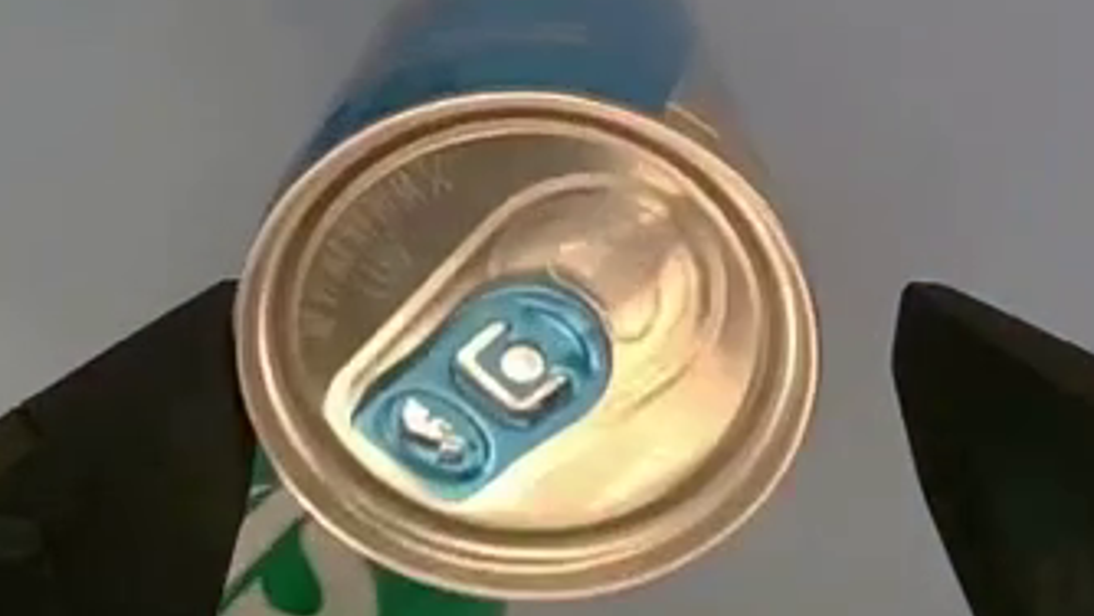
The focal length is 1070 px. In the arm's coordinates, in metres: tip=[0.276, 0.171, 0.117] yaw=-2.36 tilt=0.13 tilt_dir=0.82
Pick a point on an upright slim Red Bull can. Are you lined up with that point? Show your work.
Upright slim Red Bull can: pixel (525, 335)
Spot straight below the gripper: (593, 331)
Offset right in the image ≈ -0.005 m
Offset up in the image ≈ 0.011 m
Image right, in the arm's axes = (cos(yaw), sin(yaw)) = (cos(-2.36), sin(-2.36)) = (-0.710, -0.704)
Image up, in the arm's axes = (-sin(yaw), cos(yaw)) = (0.704, -0.710)
Move = offset right × image right + offset up × image up = -0.005 × (-0.710, -0.704) + 0.011 × (0.704, -0.710) = (0.011, -0.004) m
Target = tip + move = (0.276, 0.171) + (0.011, -0.004) = (0.287, 0.167) m
Length of the move = √(0.011² + (-0.004)²) = 0.012 m
Lined up (within 0.02 m)? 0.012 < 0.02, so yes
